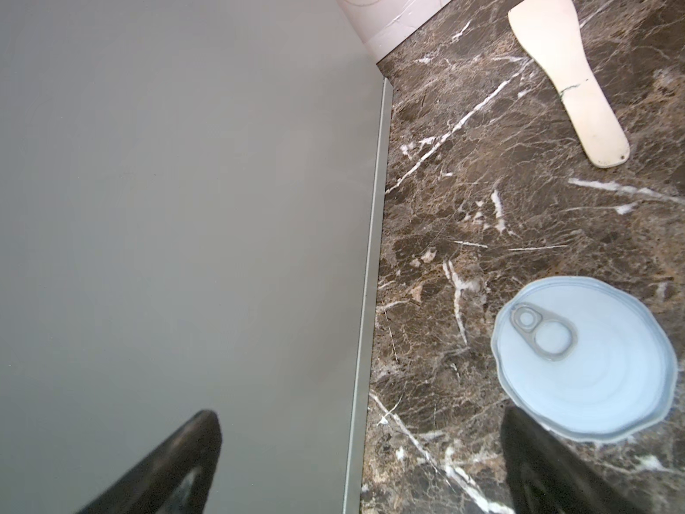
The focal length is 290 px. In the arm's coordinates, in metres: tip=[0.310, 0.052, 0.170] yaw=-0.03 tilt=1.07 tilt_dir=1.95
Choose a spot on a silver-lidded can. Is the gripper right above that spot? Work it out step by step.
Silver-lidded can: at (584, 356)
Going straight down, the gripper lands at: (490, 418)
Gap right in the picture: about 0.065 m
Gap up in the picture: about 0.026 m
Picture right, in the arm's axes = (cos(yaw), sin(yaw)) = (cos(-0.03), sin(-0.03)) = (1.000, -0.030)
Picture up, in the arm's axes = (-sin(yaw), cos(yaw)) = (0.030, 1.000)
Move = gap right * picture right + gap up * picture up = 0.065 * (1.000, -0.030) + 0.026 * (0.030, 1.000) = (0.066, 0.024) m
Target = tip + move = (0.310, 0.052) + (0.066, 0.024) = (0.376, 0.076) m
Length of the move = sqrt(0.066^2 + 0.024^2) = 0.070 m
Lined up (within 0.02 m)? 0.070 >= 0.02, so no
